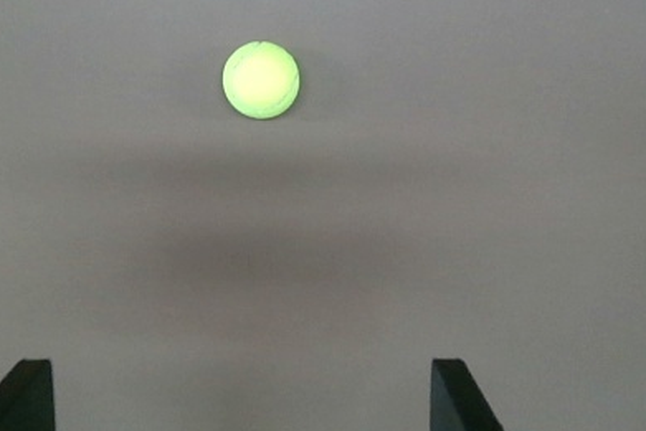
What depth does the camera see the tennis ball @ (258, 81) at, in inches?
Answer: Roughly 21.0 inches from the viewpoint.
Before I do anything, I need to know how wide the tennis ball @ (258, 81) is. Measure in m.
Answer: Around 0.067 meters, I'd say.
